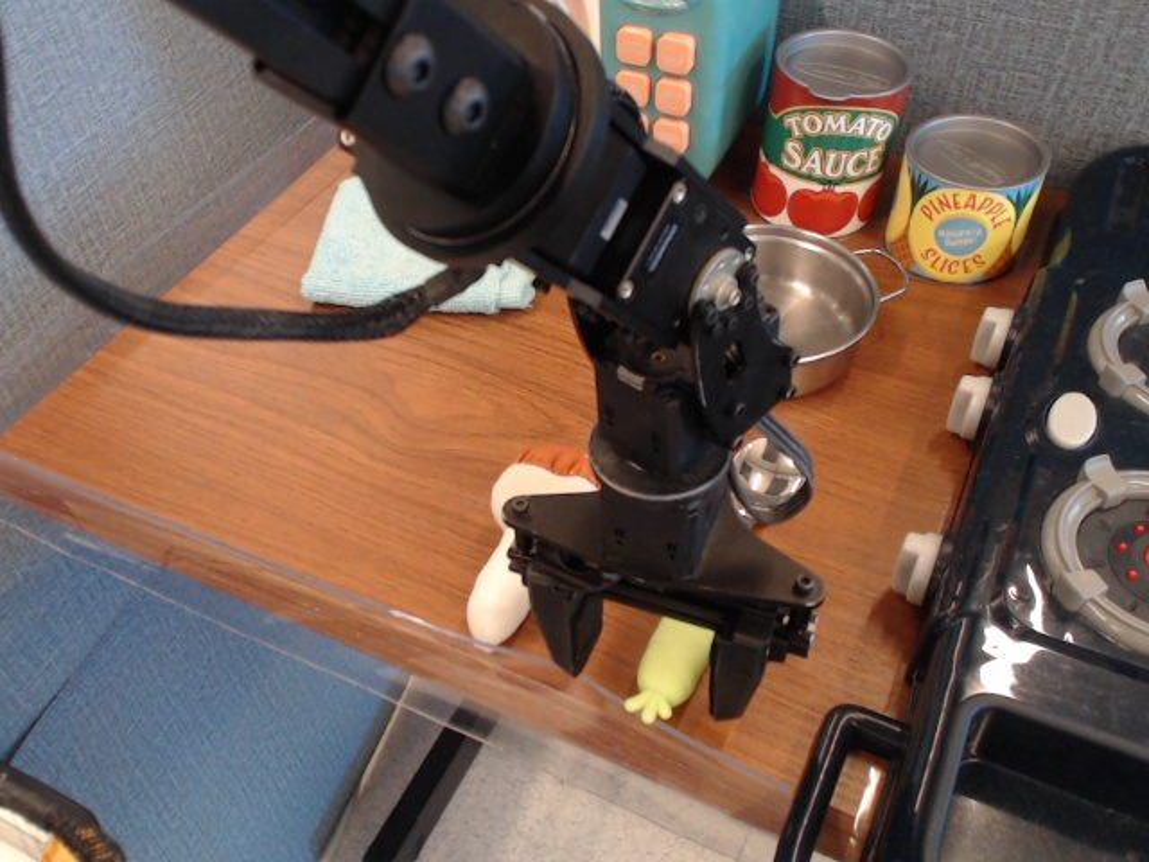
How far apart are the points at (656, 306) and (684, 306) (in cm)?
1.1
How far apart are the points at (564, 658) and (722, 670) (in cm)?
6.0
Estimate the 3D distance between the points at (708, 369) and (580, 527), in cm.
10.0
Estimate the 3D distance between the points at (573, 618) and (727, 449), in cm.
10.0
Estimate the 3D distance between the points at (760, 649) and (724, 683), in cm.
2.5
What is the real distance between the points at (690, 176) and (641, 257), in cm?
1.9
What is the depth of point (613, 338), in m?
0.28
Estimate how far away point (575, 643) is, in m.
0.37
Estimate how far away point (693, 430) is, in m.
0.28
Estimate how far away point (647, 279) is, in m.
0.23
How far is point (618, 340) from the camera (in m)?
0.28
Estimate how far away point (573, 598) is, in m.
0.35
